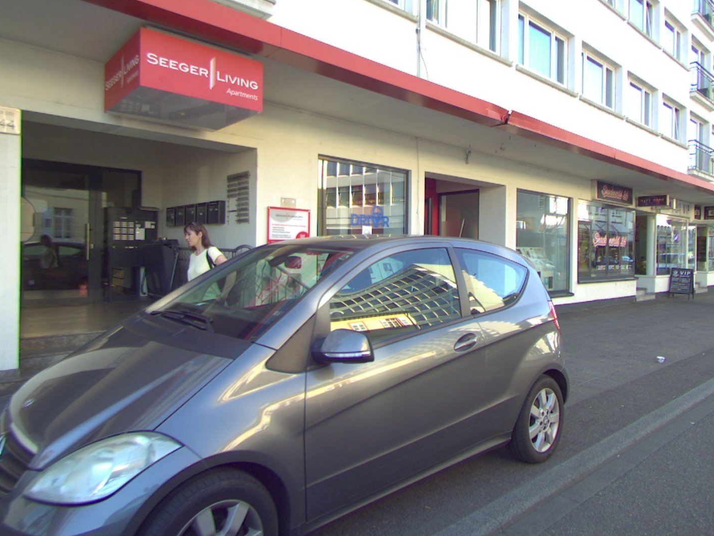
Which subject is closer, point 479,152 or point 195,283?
point 195,283

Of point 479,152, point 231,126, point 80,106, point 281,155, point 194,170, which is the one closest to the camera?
point 80,106

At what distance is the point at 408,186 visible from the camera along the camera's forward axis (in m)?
8.58

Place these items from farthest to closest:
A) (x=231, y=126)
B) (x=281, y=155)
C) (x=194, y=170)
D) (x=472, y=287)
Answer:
(x=194, y=170), (x=281, y=155), (x=231, y=126), (x=472, y=287)

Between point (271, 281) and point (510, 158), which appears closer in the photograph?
point (271, 281)

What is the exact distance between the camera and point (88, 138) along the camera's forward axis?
8.50 m

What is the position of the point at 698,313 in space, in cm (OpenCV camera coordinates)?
(850, 108, 1240)

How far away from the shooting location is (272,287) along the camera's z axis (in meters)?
2.65

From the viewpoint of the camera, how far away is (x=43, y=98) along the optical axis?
197 inches

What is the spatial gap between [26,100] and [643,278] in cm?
1769

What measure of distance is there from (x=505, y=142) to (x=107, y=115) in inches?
264

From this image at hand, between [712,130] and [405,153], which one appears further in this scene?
[712,130]

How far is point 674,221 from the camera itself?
18.8m

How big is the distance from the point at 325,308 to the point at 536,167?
868cm

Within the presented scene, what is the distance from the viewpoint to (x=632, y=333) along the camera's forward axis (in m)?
9.19

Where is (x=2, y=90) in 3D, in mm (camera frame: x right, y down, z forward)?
(-3414, -1642, 4777)

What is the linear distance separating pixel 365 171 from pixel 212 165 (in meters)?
3.08

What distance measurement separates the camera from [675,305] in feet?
45.4

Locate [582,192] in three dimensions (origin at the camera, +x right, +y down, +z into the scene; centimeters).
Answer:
(577, -185, 1265)

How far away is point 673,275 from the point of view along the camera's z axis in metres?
17.3

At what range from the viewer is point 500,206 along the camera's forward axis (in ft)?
35.0

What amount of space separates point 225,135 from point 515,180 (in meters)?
6.76

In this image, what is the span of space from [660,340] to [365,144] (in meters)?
5.89
